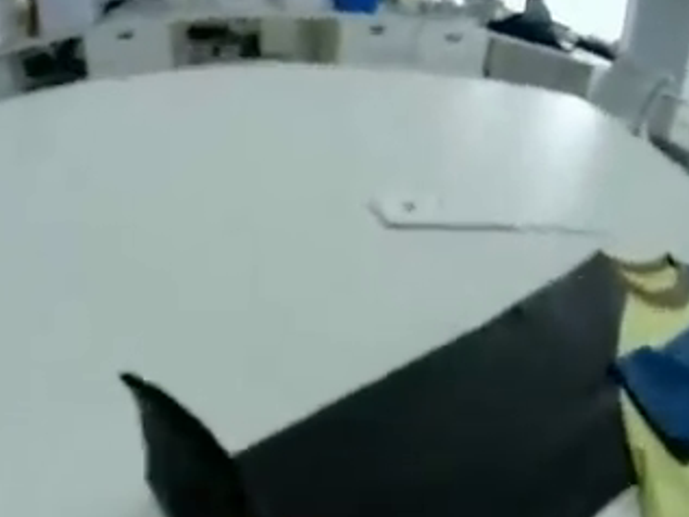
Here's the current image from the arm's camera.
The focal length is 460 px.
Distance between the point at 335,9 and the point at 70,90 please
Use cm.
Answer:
Straight line: 174.1 cm.
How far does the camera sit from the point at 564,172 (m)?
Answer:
Around 0.555 m.
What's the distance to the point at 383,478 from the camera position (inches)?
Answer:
I'd say 7.4 in.
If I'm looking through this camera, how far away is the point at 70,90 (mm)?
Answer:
Maybe 725 mm.
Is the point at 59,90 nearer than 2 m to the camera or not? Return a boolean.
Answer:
True
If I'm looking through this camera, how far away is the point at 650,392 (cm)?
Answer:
Approximately 25.0 cm.
